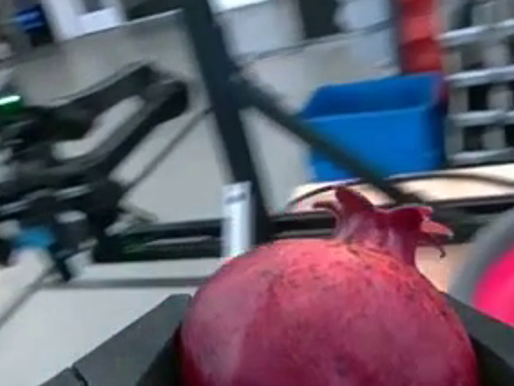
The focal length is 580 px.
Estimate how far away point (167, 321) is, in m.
0.090
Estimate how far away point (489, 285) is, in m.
0.292
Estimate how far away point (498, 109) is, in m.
2.125
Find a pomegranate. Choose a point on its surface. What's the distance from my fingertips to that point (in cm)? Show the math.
Where the fingertips would meet: pixel (302, 314), depth ≈ 10.9 cm
Pomegranate: pixel (330, 368), depth ≈ 7.3 cm
Ahead = object depth - fingertip depth = 7.3 - 10.9 = -3.6 cm
Right of the fingertips ≈ 0.0 cm
Down from the fingertips ≈ 0.1 cm
Distance = √(ahead² + right² + down²) = √((-3.6)² + 0.0² + 0.1²) = 3.6 cm
